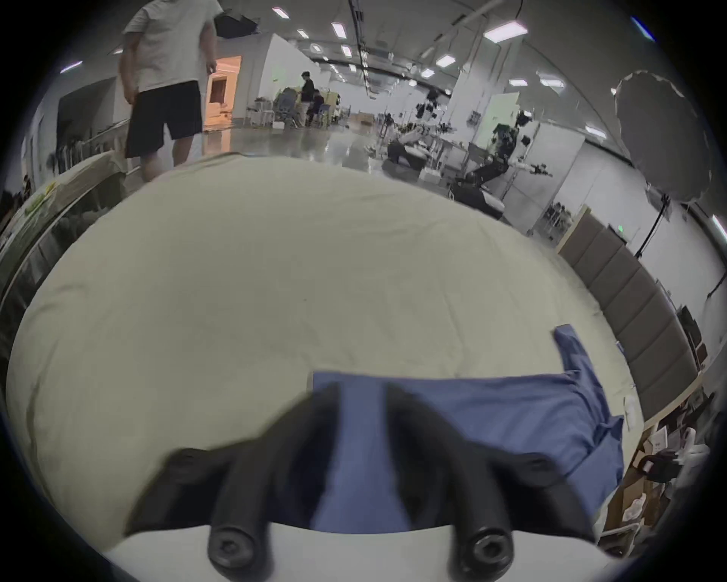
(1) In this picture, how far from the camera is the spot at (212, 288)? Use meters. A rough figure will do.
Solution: Roughly 0.23 m.
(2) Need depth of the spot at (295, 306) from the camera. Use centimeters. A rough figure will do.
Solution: Roughly 24 cm.
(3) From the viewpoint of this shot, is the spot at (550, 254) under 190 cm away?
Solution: Yes.
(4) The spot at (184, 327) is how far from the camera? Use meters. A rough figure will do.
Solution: Roughly 0.18 m.
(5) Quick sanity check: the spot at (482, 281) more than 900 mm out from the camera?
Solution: No.
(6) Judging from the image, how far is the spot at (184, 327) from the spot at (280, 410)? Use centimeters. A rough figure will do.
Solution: Roughly 14 cm.
